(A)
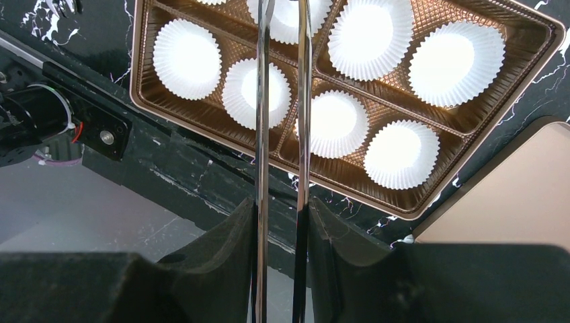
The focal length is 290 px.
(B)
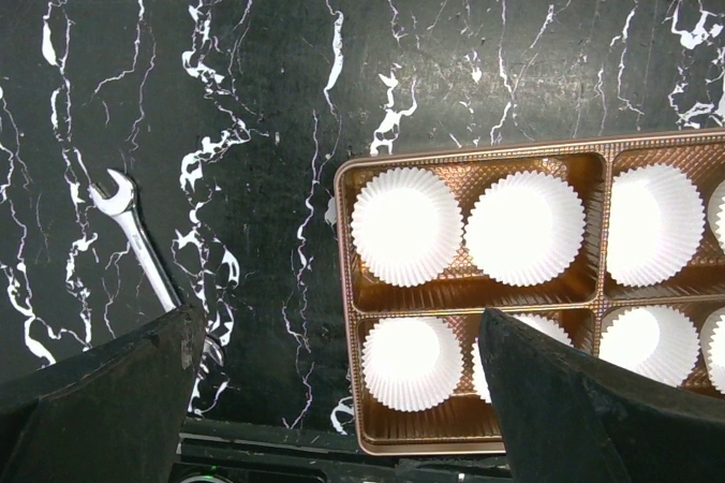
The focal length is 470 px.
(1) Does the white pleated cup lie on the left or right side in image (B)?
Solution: Right
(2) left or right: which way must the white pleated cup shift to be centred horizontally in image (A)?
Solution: Left
